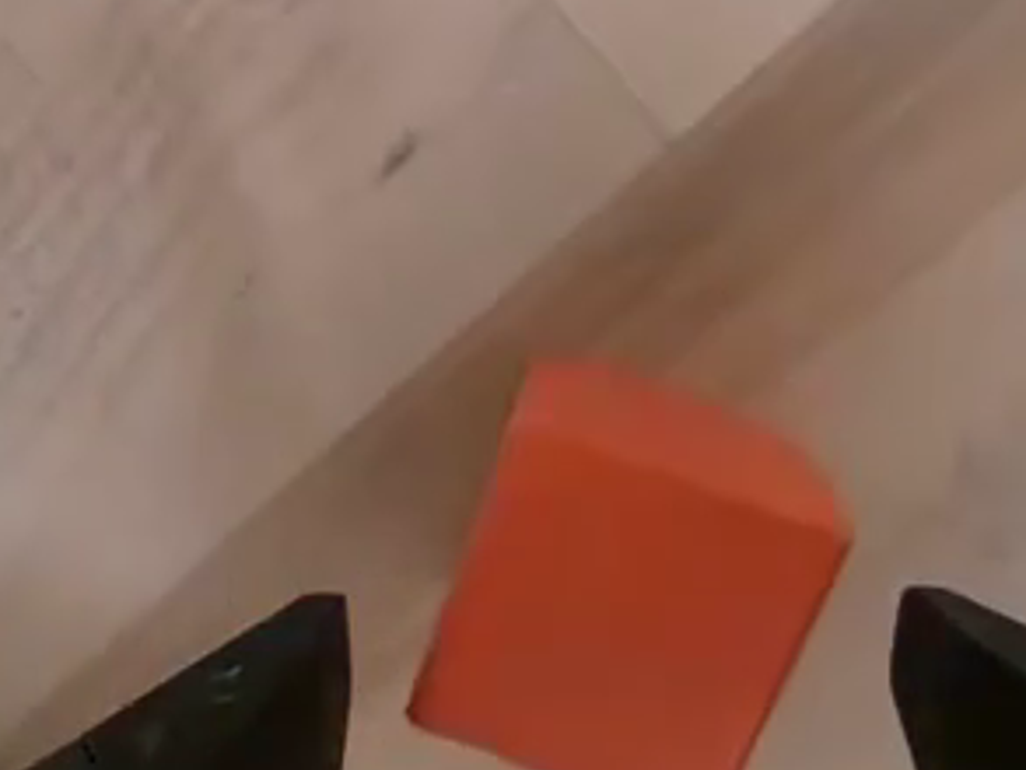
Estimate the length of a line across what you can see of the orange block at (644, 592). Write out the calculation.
Real span ≈ 2.9 cm
Edge pixels: (471, 530), (800, 649)
Span in the image = √((800 − 471)² + (649 − 530)²) = 350 px
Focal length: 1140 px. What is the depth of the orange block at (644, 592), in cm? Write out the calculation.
Depth = focal length × real span ÷ span in the image = 1140 × 2.9 ÷ 350 = 9.4 cm
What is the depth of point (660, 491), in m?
0.091
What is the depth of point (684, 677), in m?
0.095
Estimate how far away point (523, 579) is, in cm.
9.3
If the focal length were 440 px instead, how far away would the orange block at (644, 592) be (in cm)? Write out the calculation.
Depth = focal length × real span ÷ span in the image = 440 × 2.9 ÷ 350 = 3.6 cm
